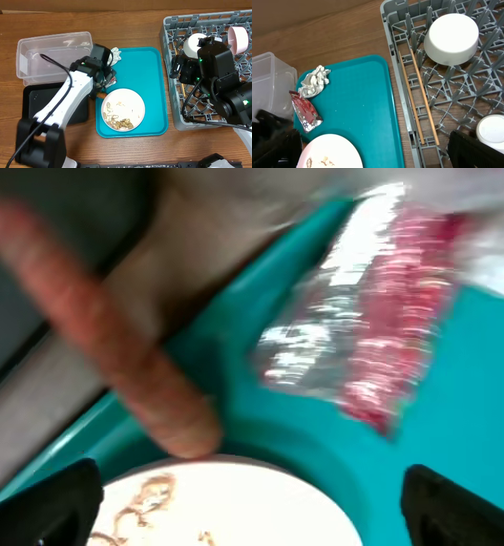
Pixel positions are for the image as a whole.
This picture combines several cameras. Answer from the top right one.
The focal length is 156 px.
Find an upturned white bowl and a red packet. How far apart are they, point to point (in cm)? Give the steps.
Upturned white bowl: at (451, 38), depth ≈ 32.6 cm
Red packet: at (305, 113), depth ≈ 43.7 cm
Offset across the image ≈ 40.1 cm
Depth offset = 43.7 - 32.6 = 11.1 cm
Distance = √(offset across the image² + depth offset²) = √(40.1² + 11.1²) = 41.6 cm
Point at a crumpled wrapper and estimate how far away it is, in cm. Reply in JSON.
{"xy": [314, 81], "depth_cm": 46.2}
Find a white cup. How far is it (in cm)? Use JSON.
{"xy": [499, 132], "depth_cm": 23.4}
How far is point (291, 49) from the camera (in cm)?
58.4
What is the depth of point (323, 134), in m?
0.434
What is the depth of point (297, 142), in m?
0.091
